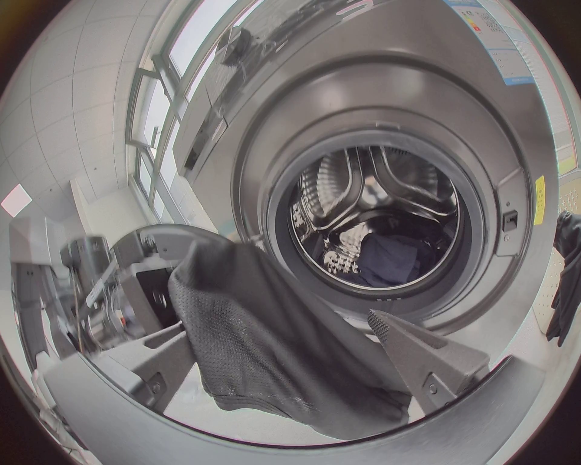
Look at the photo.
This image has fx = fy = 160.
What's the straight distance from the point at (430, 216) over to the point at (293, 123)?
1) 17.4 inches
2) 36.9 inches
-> 1
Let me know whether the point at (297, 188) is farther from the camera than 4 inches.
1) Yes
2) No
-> 1
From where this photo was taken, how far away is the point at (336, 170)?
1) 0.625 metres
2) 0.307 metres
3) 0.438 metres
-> 3
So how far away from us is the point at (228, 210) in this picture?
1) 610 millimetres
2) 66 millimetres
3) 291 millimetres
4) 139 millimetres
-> 3
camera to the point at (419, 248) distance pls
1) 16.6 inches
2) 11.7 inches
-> 2
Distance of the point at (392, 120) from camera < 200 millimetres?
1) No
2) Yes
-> 2
